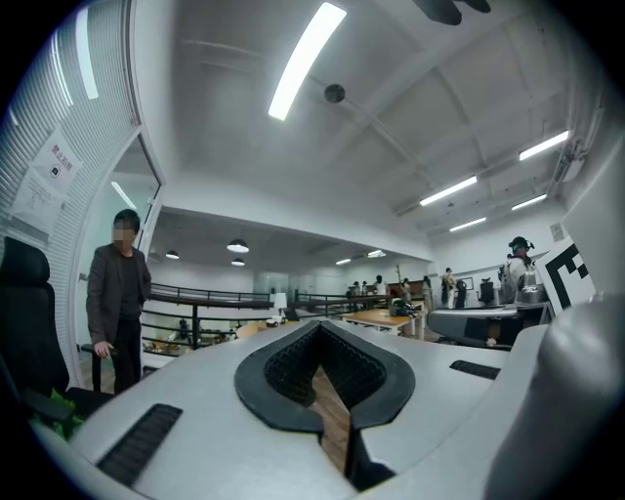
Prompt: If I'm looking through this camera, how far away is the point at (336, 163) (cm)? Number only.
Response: 291.3

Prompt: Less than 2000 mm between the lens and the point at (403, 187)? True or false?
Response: false

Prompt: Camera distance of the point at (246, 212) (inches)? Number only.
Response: 78.9

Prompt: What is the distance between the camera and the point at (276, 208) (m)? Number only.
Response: 2.278

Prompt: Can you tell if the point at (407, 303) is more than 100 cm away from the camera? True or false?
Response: true

